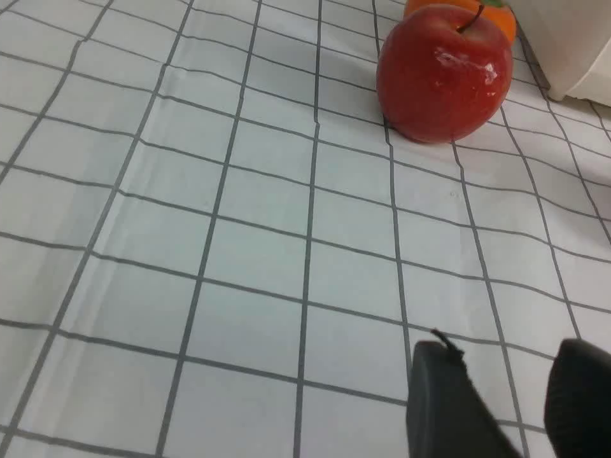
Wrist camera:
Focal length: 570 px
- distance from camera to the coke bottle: Coke bottle not found
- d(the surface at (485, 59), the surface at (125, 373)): 24.6 cm
